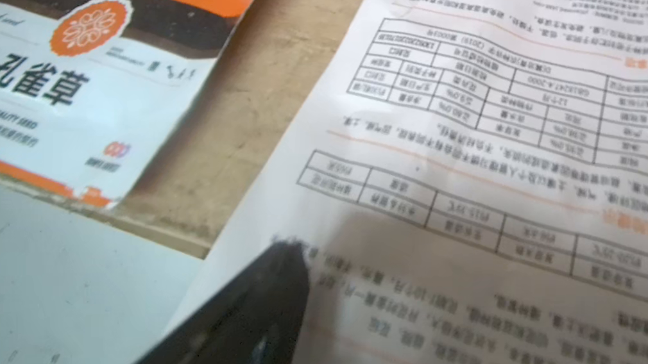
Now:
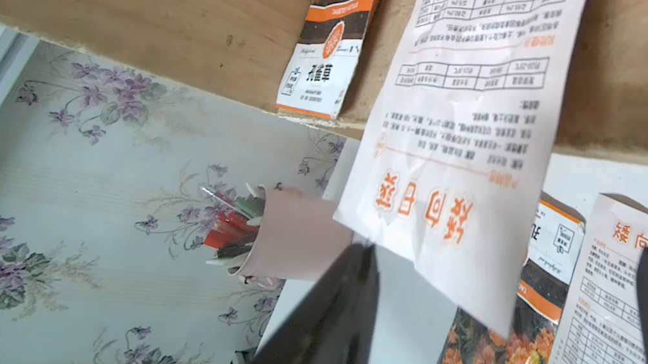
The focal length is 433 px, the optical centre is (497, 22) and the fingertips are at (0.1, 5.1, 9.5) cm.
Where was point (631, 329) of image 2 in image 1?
out of view
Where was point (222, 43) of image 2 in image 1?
out of view
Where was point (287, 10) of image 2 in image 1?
out of view
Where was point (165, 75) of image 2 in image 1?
out of view
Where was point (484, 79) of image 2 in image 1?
[515, 242]
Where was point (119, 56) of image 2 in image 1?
out of view
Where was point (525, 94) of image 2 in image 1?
[621, 302]
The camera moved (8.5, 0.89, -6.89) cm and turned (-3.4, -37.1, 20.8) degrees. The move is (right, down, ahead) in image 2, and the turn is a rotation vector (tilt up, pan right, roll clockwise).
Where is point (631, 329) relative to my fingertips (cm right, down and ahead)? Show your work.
Match in image 1: out of view, so can't triangulate
Depth ≈ 28.7 cm
Right of the camera ≈ 8.9 cm
Down from the camera ≈ 19.1 cm
Offset = (right, down, depth) - fingertips = (8.9, 19.1, 28.7) - (0.1, 5.1, 9.5) = (8.8, 14.0, 19.2) cm
Between the fingers? no
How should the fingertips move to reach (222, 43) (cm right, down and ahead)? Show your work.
Match in image 1: out of view, so can't triangulate
Depth ≈ 27.4 cm
Right of the camera = (x - centre x) * depth / focal length = (222 - 497) * 27.4 / 433 = -17.4 cm
Down from the camera = (y - centre y) * depth / focal length = (43 - 22) * 27.4 / 433 = 1.3 cm
Offset = (right, down, depth) - fingertips = (-17.4, 1.3, 27.4) - (0.1, 5.1, 9.5) = (-17.5, -3.8, 17.9) cm
Between the fingers? no
